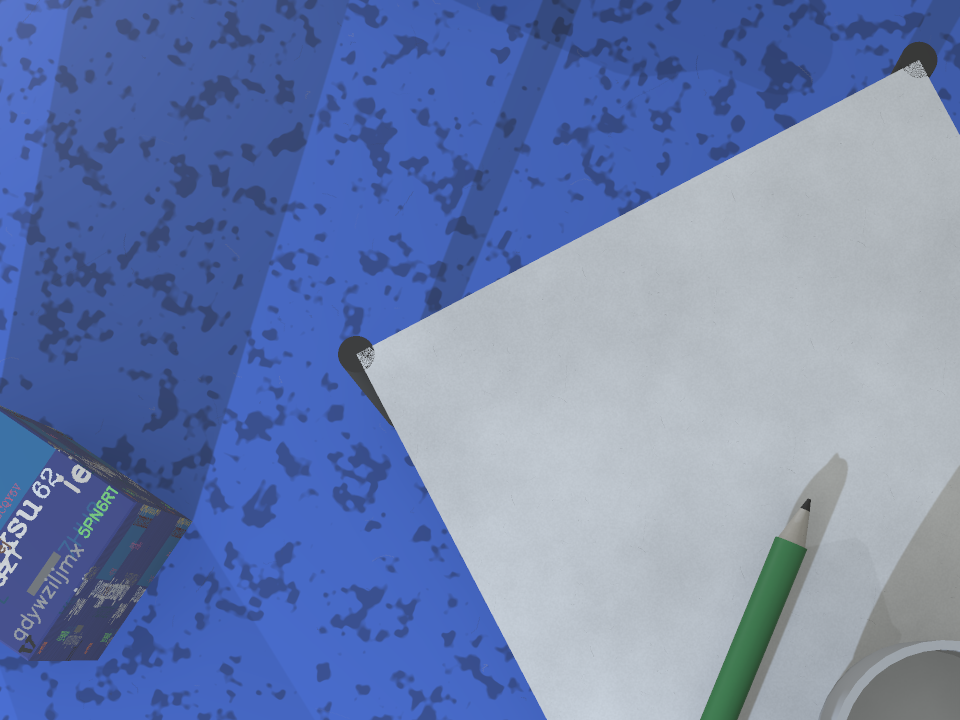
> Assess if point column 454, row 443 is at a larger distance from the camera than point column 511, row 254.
Nope
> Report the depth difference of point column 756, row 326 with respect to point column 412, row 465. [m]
-0.32
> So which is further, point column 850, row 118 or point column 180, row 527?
point column 180, row 527
